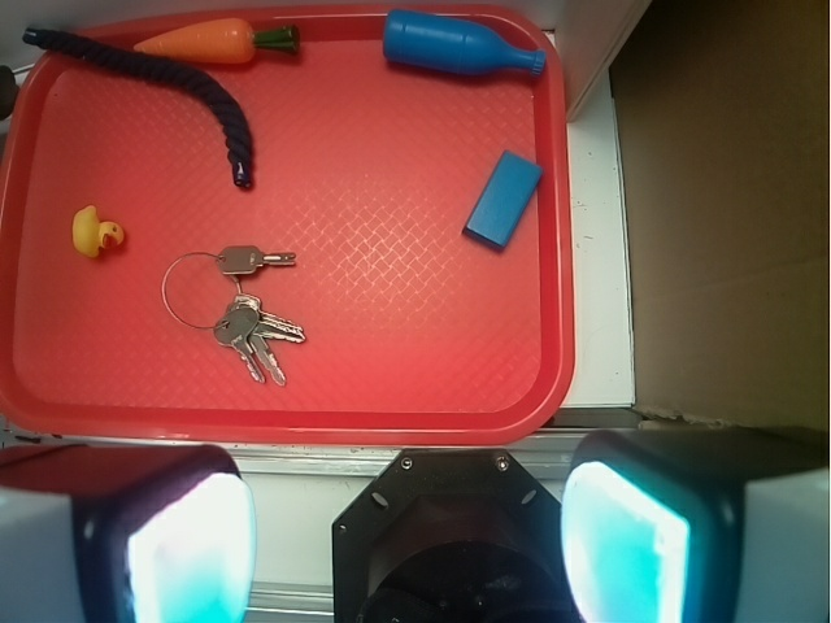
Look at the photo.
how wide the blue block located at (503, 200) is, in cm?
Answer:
3 cm
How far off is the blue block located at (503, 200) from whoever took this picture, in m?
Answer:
0.28 m
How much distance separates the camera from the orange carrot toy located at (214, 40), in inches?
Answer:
11 in
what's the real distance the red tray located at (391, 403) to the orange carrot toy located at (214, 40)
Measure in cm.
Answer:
28 cm
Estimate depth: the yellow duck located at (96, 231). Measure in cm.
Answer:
29 cm
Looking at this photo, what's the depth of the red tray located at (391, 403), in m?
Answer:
0.28 m
